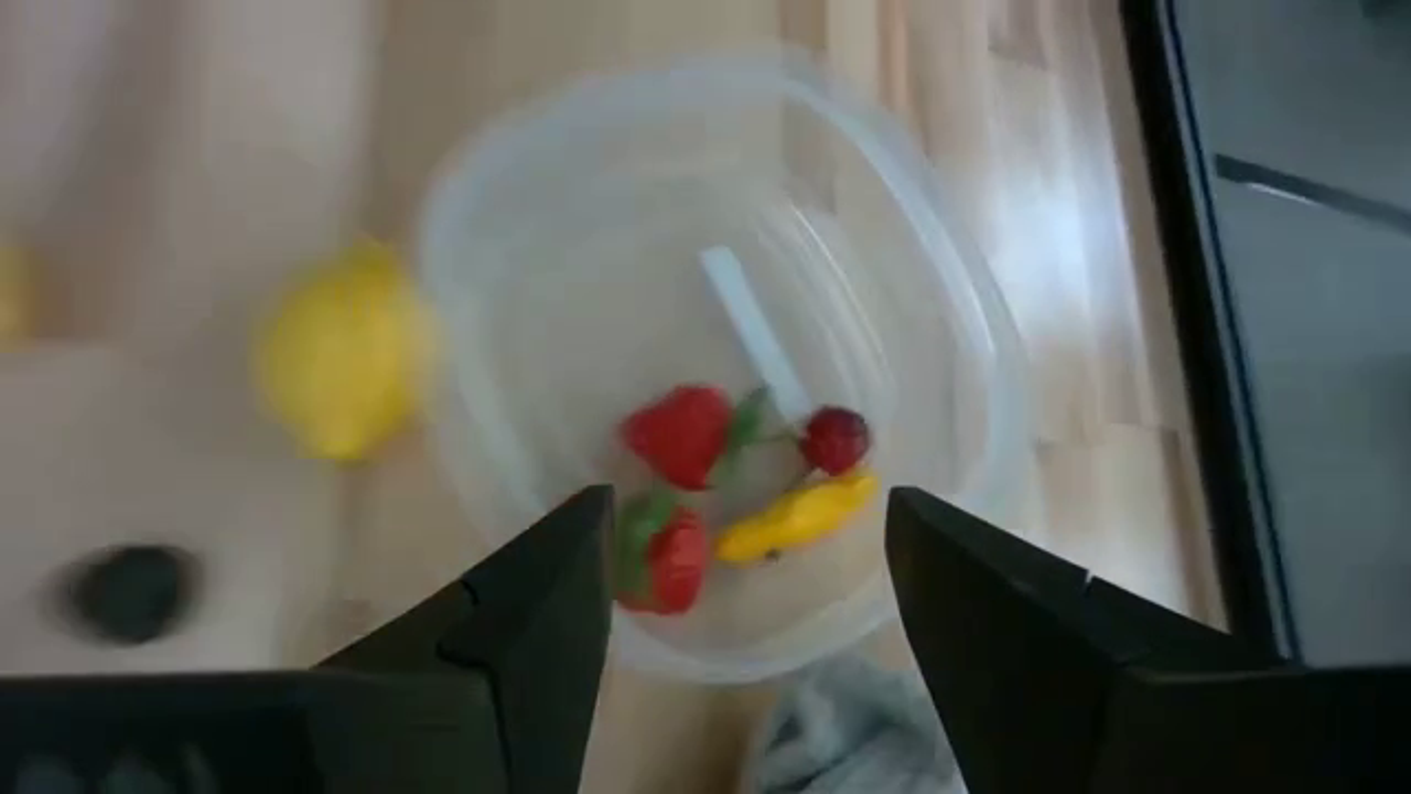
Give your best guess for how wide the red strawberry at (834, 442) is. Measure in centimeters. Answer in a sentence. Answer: It measures about 2.0 cm.
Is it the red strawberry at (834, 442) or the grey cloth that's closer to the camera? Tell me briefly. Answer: The grey cloth, it seems.
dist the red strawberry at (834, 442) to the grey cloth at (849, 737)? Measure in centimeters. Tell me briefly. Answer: Best guess: 8.6 cm.
